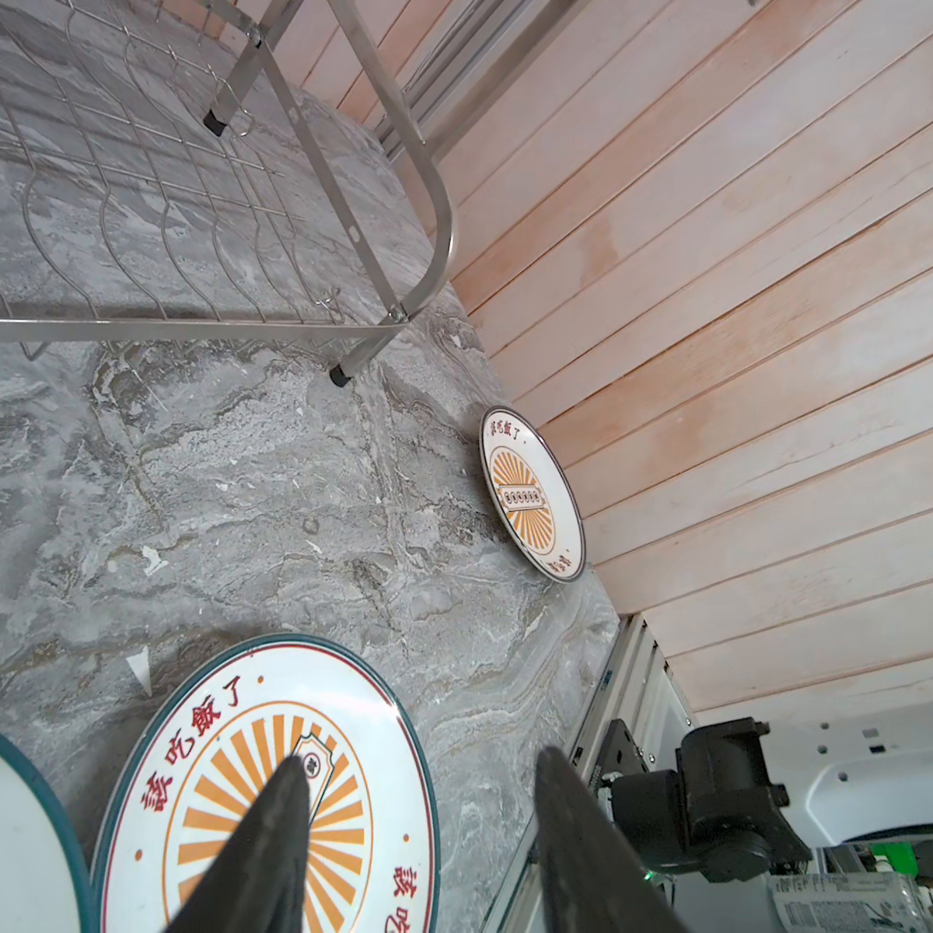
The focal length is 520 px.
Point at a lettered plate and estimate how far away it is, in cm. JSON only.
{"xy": [527, 487], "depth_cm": 59.2}
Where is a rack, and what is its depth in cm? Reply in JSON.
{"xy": [45, 163], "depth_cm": 29.8}
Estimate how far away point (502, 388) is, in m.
0.68
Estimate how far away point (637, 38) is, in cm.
59.4
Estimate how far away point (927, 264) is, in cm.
52.2
